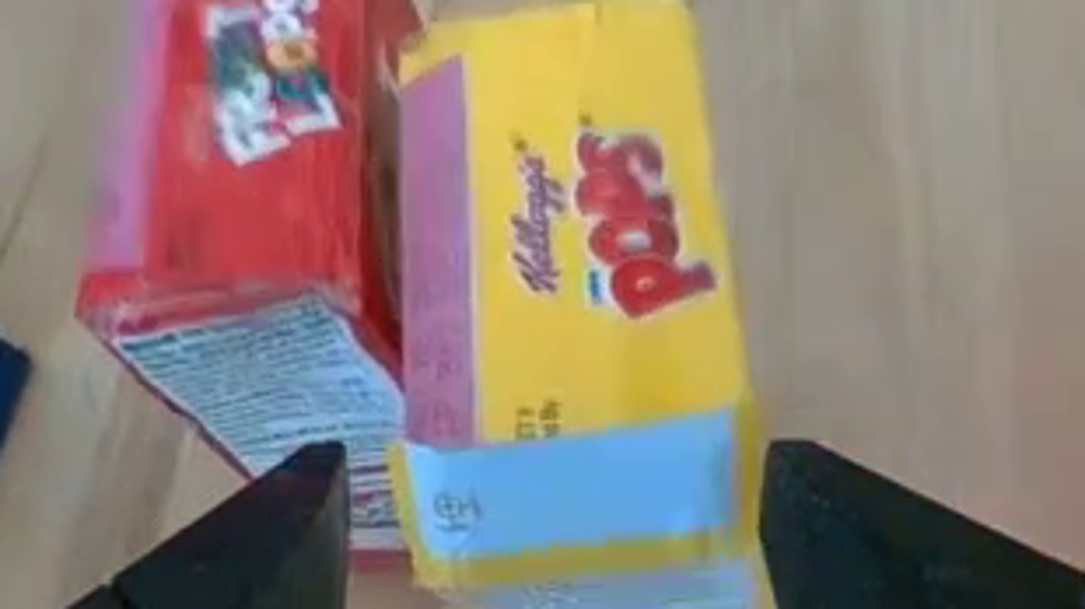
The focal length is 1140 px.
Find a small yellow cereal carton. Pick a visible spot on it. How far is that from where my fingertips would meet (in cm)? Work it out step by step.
Where the fingertips would meet: pixel (551, 486), depth ≈ 10.9 cm
Small yellow cereal carton: pixel (582, 449), depth ≈ 11.9 cm
Forward = object depth − fingertip depth = 11.9 − 10.9 = 1.0 cm
Right of the fingertips ≈ 0.4 cm
Down from the fingertips ≈ -0.2 cm
Distance = √(forward² + right² + down²) = √(1.0² + 0.4² + (-0.2)²) = 1.1 cm
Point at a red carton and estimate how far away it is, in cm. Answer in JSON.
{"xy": [239, 285], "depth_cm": 14.7}
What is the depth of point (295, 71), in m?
0.156
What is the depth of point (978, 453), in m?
0.227
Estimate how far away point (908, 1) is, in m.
0.279
